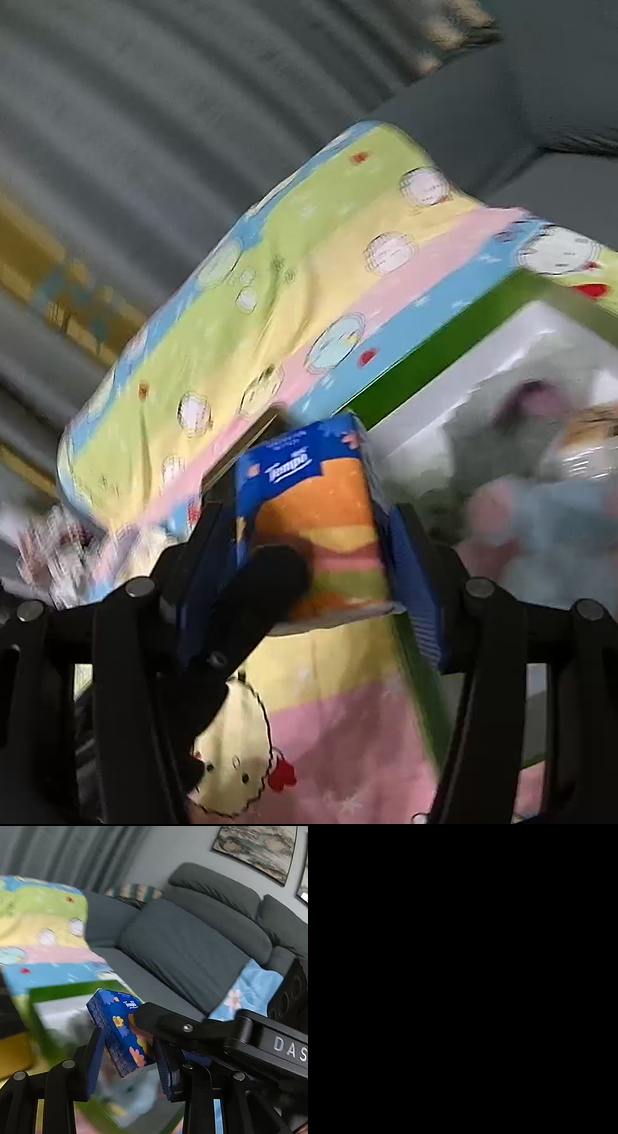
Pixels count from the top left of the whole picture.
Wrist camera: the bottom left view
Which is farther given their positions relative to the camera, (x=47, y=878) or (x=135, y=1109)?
(x=47, y=878)

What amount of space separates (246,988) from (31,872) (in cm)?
121.8

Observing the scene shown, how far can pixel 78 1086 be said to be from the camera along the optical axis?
5.8cm

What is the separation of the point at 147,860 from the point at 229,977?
3.669ft

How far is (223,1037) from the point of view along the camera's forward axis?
0.064 m

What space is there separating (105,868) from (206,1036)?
133.3 cm

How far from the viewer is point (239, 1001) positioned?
617 millimetres

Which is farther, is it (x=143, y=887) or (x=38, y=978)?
(x=143, y=887)

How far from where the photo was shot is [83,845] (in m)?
0.761

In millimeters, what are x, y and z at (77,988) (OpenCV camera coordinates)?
(-137, 15, 284)

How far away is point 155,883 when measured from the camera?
3.758 feet

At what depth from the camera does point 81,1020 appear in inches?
10.52

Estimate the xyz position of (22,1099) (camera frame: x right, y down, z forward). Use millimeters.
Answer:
(-49, 47, 39)

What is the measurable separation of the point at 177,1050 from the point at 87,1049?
4.9 centimetres

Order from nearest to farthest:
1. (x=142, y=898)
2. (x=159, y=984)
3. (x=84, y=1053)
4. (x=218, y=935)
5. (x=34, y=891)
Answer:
(x=84, y=1053) → (x=34, y=891) → (x=159, y=984) → (x=218, y=935) → (x=142, y=898)

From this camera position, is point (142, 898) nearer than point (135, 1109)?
No

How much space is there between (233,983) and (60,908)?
2.320 feet

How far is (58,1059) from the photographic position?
0.511 ft

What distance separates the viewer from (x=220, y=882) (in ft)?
2.620

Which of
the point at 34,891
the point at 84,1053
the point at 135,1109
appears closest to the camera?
the point at 84,1053

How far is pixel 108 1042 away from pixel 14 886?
62.0 centimetres

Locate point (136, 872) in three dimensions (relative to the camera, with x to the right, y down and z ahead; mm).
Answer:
(-112, -885, 1191)

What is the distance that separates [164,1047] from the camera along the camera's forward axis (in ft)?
0.291
